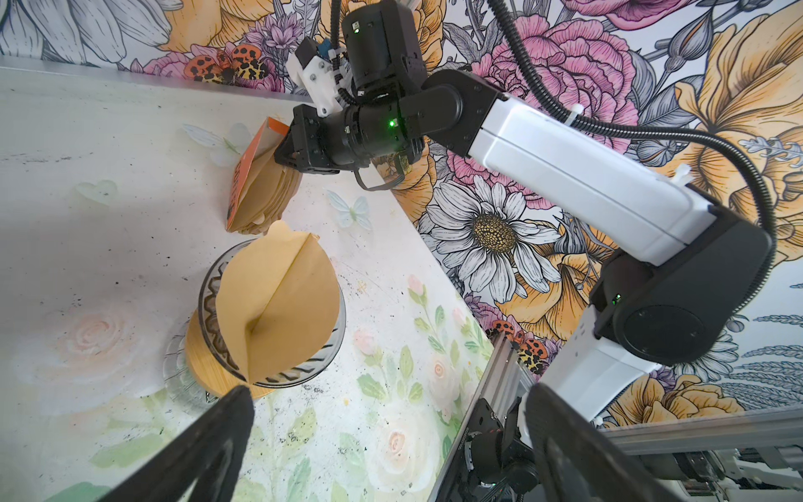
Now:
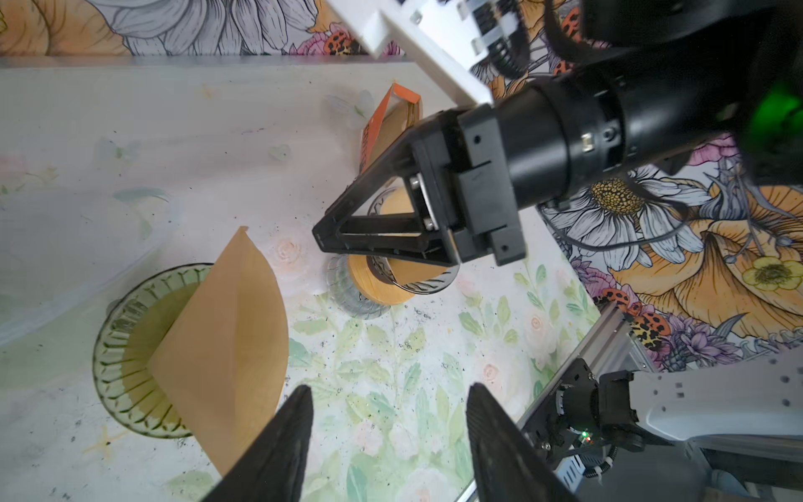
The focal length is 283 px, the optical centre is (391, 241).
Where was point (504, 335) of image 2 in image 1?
[409, 392]
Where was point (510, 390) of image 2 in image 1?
[419, 458]
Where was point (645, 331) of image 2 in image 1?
[529, 357]
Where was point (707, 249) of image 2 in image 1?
[563, 279]
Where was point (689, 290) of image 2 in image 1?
[556, 315]
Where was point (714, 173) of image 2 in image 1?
[560, 216]
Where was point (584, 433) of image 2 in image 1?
[493, 485]
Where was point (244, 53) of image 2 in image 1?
[50, 58]
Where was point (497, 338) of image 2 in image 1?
[401, 398]
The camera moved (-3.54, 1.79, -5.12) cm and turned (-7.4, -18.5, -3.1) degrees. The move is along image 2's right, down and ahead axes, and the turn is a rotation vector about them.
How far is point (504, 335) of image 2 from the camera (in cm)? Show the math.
Same point in image 1: (409, 392)
Lens distortion: small, but non-square pixels can throw off triangulation
Depth ~ 50.5 cm
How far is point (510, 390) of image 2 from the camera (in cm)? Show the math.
Same point in image 1: (419, 458)
Lens distortion: small, but non-square pixels can throw off triangulation
Depth ~ 46.9 cm
